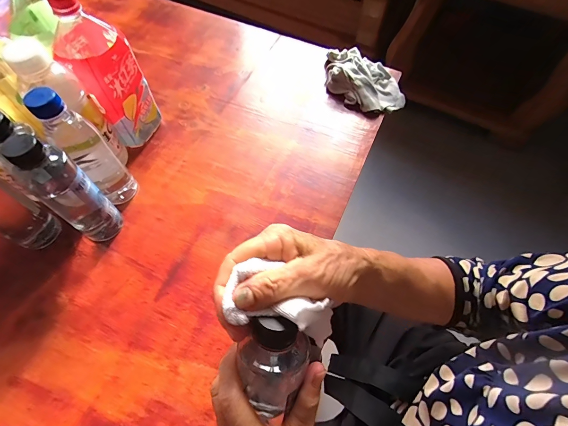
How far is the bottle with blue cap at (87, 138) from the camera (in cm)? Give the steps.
Edges: (29, 91), (134, 195)
Real span: about 19.3 cm
Apparent span = sqrt((134 - 29)^2 + (195 - 91)^2) = 148 px
Focal length: about 310 px
Distance = focal length * real span / apparent span = 310 * 19.3 / 148 = 40.4 cm
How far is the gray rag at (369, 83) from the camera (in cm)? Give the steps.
Edges: (326, 53), (405, 105)
Real span: about 17.8 cm
Apparent span = sqrt((405 - 326)^2 + (105 - 53)^2) = 95 px
Distance = focal length * real span / apparent span = 310 * 17.8 / 95 = 58.1 cm
